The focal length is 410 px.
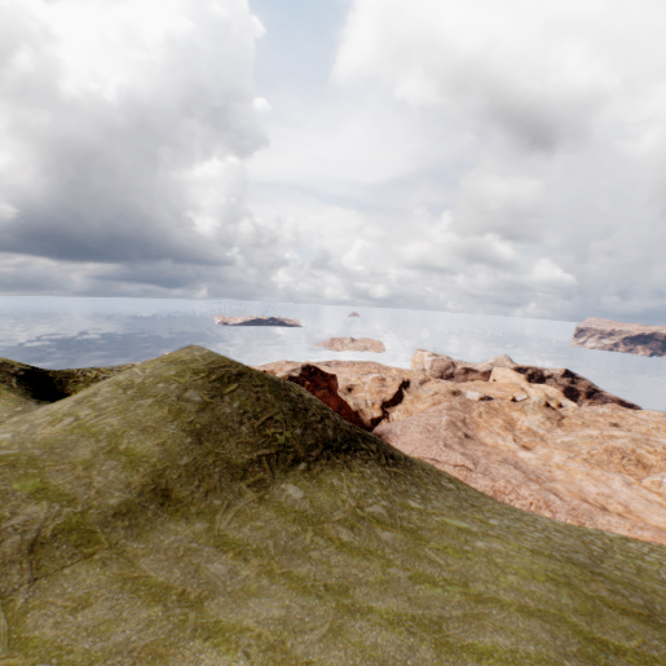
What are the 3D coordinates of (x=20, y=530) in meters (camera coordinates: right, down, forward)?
(-9.76, 6.30, 13.65)

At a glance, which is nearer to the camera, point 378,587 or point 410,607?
point 410,607

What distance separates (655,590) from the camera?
51.9 feet

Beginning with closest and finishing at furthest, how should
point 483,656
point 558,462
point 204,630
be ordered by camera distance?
point 483,656 < point 204,630 < point 558,462

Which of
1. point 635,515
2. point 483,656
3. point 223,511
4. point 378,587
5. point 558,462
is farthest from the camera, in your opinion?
point 558,462

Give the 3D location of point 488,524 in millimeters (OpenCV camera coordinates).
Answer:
(8279, 10250, 21215)

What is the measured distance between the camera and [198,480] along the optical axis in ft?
58.1

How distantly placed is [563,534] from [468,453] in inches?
601

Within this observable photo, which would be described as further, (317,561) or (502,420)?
(502,420)

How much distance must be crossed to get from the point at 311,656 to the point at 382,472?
14.6 m

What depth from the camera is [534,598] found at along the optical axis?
43.1ft

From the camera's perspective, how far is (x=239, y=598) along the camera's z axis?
12.2 m

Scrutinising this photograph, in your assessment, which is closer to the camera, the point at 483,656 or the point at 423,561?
the point at 483,656

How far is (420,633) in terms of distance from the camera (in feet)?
35.4

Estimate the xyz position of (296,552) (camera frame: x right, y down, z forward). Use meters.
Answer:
(-1.24, 8.00, 14.91)

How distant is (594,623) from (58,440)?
70.9 ft

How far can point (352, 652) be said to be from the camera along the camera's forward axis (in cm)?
989

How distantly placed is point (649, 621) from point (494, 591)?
17.1 ft

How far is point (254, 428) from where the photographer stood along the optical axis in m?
21.6

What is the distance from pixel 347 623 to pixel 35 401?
32.0 metres

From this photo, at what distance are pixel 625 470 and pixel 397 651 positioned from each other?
1447 inches

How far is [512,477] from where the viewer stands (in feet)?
104

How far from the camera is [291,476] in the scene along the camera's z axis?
19.8m
